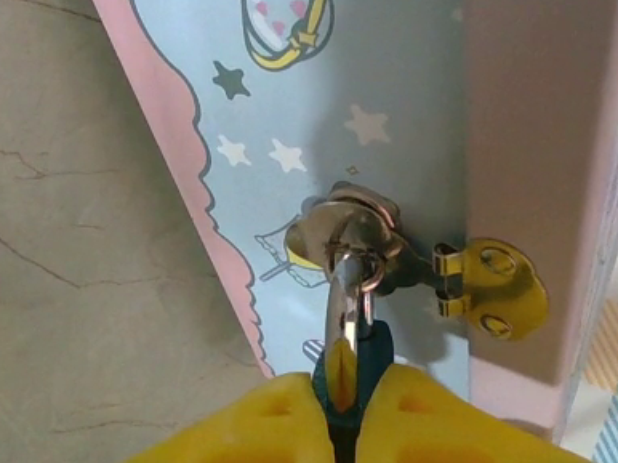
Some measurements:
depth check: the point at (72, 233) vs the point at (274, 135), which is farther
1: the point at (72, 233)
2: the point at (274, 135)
1
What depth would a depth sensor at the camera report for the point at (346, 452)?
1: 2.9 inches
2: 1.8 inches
1
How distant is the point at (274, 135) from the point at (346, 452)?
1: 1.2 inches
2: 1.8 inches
2
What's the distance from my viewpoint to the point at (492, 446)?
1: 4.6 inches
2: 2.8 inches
2
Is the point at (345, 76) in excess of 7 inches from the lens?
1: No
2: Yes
1
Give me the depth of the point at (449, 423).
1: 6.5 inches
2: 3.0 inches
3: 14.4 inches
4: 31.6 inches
2
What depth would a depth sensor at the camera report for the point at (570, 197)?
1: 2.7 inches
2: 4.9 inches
1
